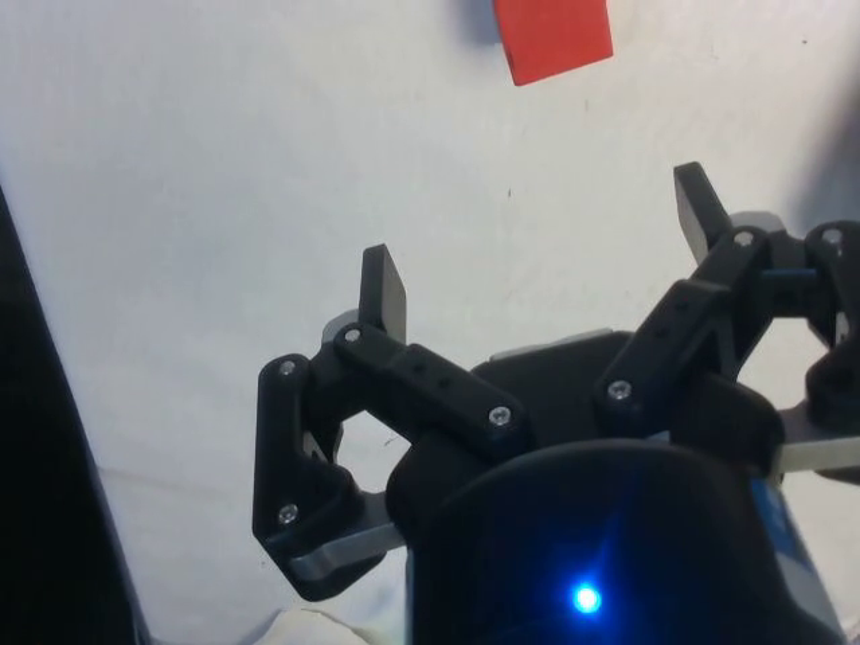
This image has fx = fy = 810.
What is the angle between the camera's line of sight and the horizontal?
47 degrees

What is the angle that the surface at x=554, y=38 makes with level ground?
3 degrees

